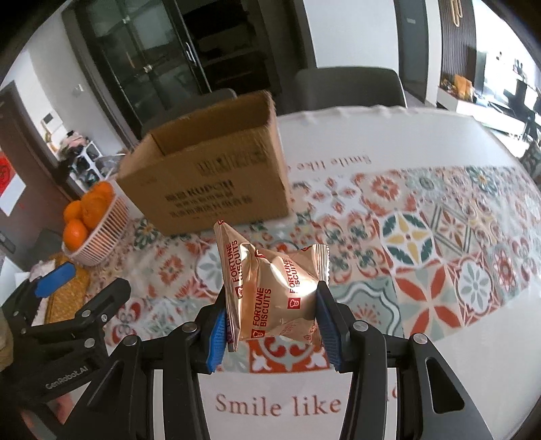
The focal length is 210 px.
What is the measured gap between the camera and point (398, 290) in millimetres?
219

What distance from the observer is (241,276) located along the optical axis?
3.85 inches

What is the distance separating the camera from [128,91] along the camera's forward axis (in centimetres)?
103.3

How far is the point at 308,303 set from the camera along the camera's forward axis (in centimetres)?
10.6

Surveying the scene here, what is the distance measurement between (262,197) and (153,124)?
571mm

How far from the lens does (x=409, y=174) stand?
316 millimetres

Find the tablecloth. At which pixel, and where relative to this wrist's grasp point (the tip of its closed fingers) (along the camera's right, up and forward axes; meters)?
(439, 237), offset (0.247, 0.031, 0.110)

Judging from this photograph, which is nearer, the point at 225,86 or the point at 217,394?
the point at 217,394

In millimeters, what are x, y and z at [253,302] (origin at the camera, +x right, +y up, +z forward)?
(-10, -35, 101)

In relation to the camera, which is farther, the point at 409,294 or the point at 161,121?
the point at 161,121

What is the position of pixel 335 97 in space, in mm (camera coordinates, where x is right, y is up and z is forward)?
(189, 412, 517)

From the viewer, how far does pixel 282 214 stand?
306 mm

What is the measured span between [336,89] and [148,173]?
578 millimetres

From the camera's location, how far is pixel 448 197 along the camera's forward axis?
270 millimetres

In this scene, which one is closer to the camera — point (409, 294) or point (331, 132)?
point (409, 294)

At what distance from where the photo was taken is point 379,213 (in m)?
0.286

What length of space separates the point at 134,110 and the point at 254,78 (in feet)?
6.552

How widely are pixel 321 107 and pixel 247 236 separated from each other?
48.1 centimetres
